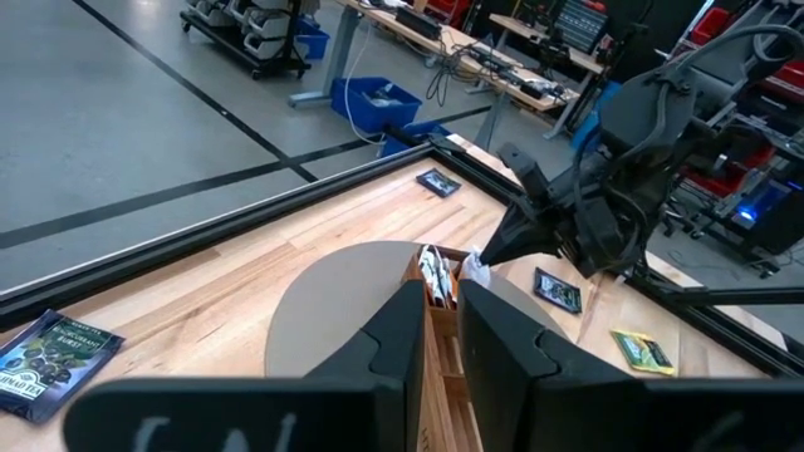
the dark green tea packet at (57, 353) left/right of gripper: left
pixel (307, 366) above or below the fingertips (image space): below
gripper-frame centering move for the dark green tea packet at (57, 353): 27.6 cm to the left / 13.8 cm down
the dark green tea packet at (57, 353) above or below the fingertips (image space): below
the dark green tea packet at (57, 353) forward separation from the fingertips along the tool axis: 15.8 cm
